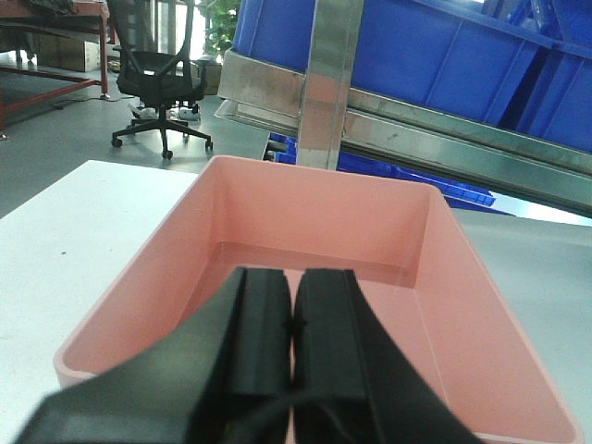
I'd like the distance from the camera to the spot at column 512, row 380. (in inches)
Depth: 11.0 inches.
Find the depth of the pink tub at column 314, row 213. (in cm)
Estimated at 50.6 centimeters.
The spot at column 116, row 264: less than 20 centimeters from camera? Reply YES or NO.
NO
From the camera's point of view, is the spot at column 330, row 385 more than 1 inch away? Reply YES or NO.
YES
